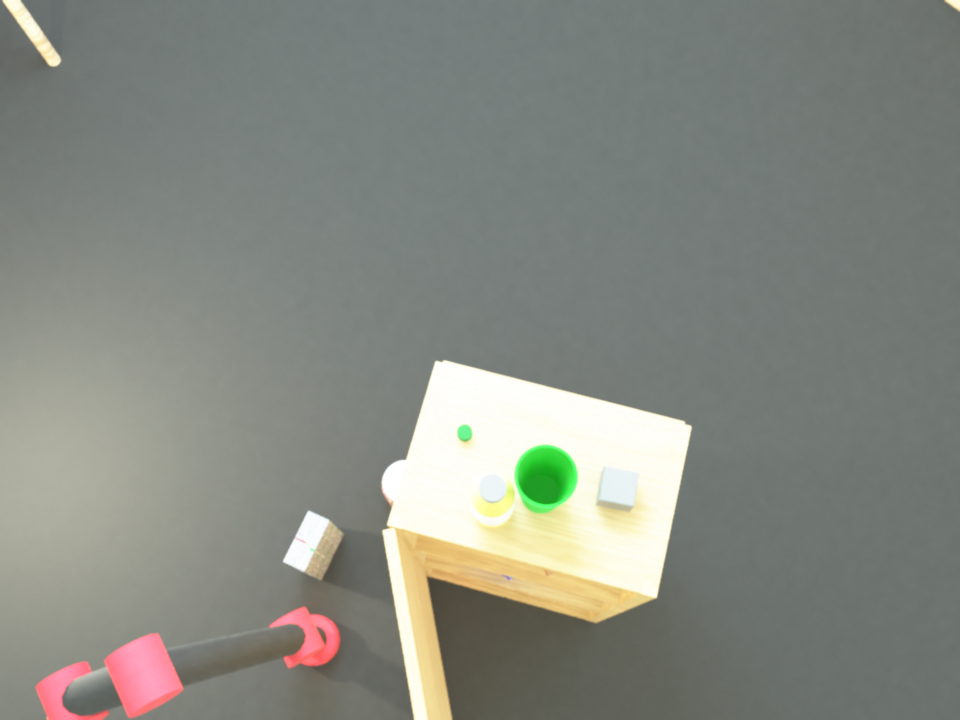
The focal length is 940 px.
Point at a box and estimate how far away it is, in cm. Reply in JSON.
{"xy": [314, 546], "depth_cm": 155.7}
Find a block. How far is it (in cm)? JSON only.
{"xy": [617, 489], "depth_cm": 108.3}
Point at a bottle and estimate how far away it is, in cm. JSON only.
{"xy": [492, 498], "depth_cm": 99.9}
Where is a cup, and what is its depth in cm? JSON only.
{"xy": [545, 477], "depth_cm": 112.5}
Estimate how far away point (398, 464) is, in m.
1.663
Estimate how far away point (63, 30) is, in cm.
208.0
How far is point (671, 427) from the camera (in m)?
1.148
